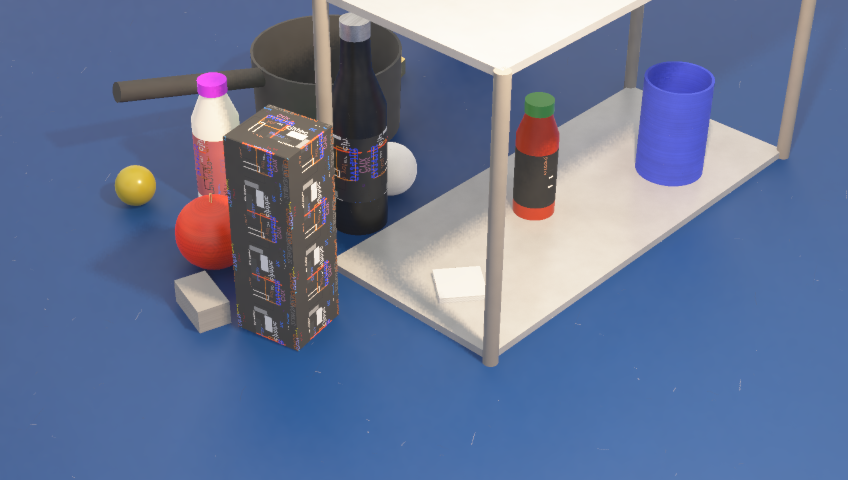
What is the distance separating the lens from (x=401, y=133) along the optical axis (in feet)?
5.496

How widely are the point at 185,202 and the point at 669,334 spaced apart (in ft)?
1.743

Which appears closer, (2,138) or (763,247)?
(763,247)

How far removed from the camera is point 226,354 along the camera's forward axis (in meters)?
1.349

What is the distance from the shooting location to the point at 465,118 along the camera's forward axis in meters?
1.704

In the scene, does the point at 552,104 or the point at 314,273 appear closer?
the point at 314,273

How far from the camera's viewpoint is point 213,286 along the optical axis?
1393 mm

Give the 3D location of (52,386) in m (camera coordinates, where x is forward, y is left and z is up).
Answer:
(1.311, 0.332, -0.131)

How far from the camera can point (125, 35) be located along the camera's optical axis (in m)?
1.869

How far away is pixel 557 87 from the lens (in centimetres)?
176.6

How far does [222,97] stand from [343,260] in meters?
0.207

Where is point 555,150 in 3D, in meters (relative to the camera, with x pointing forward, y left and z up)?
(1.479, -0.133, 0.090)

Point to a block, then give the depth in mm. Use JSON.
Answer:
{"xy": [202, 301], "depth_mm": 1374}

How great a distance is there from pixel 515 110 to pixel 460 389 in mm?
504

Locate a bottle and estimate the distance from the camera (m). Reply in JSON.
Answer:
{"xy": [210, 132], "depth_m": 1.487}

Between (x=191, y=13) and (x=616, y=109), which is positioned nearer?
(x=616, y=109)

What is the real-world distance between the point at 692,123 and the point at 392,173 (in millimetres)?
318

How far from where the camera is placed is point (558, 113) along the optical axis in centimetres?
171.5

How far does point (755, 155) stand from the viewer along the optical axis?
162.6cm
